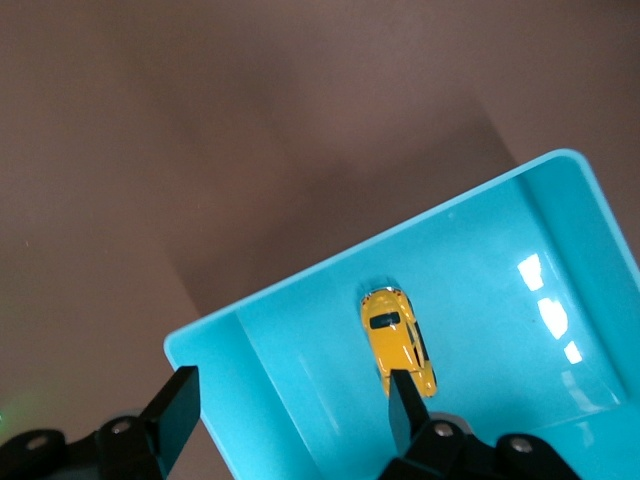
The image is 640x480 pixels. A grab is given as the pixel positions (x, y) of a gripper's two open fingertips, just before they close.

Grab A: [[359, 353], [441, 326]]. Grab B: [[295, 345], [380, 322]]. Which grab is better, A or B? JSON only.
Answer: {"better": "A", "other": "finger_hits_object"}

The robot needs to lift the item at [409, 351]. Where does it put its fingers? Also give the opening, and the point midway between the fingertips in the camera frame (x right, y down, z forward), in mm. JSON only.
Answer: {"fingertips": [[365, 348], [433, 331]], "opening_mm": 65, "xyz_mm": [70, 91, 355]}

